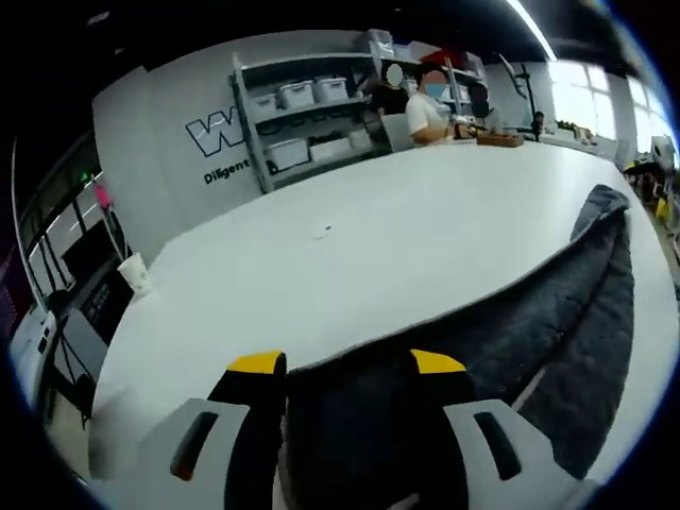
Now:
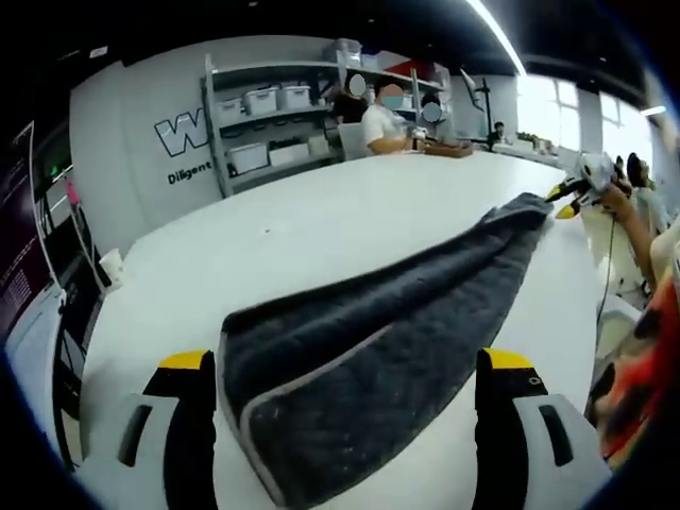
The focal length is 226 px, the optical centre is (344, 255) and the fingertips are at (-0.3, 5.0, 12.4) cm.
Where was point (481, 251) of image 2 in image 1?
[603, 255]
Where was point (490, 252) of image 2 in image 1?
[608, 257]
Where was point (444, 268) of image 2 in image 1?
[582, 280]
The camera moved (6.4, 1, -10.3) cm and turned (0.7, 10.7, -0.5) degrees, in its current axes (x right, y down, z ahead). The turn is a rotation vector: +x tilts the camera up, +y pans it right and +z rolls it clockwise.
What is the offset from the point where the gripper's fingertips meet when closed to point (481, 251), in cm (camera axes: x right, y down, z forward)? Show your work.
Same point in image 1: (603, 255)
Lens distortion: too large to triangulate
Depth by eye ≈ 26.9 cm
Right of the camera ≈ 18.8 cm
Down from the camera ≈ -0.6 cm
From the fingertips = (right, down, depth) − fingertips = (18.8, -0.6, 26.9) − (-0.3, 5.0, 12.4) = (19.1, -5.6, 14.5) cm
Between the fingers? no
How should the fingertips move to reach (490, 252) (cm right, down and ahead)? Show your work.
Same point in image 1: (608, 257)
Lens distortion: too large to triangulate
Depth by eye ≈ 27.0 cm
Right of the camera ≈ 20.5 cm
Down from the camera ≈ -0.4 cm
From the fingertips = (right, down, depth) − fingertips = (20.5, -0.4, 27.0) − (-0.3, 5.0, 12.4) = (20.8, -5.4, 14.6) cm
Between the fingers? no
